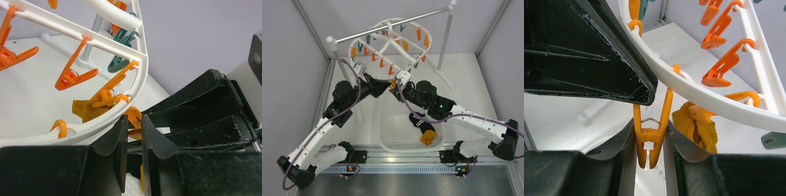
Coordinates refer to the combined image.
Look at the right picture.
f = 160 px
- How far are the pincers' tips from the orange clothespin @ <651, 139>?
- Approximately 3.6 cm
